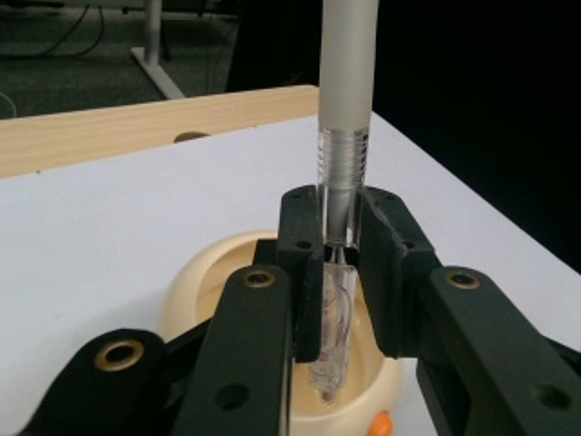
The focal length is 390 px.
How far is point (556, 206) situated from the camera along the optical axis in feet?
1.931

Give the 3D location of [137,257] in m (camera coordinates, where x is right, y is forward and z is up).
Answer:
(-0.104, 0.272, -0.026)

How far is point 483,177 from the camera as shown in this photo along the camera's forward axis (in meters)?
0.665

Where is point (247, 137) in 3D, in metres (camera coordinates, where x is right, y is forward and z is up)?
(-0.043, 0.406, 0.083)

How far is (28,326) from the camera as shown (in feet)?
0.727

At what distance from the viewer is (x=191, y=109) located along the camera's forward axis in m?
0.447

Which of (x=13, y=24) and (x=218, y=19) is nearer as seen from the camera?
(x=13, y=24)

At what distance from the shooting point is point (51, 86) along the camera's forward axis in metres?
1.361

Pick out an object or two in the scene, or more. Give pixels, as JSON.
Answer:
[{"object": "grey-and-clear pen", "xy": [347, 89]}, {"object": "orange beak", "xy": [380, 424]}]

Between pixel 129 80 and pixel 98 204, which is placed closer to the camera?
pixel 98 204

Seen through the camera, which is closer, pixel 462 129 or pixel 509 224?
pixel 509 224

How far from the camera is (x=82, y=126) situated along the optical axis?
14.89 inches

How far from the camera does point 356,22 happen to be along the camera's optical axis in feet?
0.300

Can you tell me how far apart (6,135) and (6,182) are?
8.2 centimetres

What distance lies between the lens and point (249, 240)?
177 millimetres

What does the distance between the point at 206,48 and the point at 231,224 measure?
1829mm

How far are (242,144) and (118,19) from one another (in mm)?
1843

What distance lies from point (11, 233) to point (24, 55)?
1524 millimetres
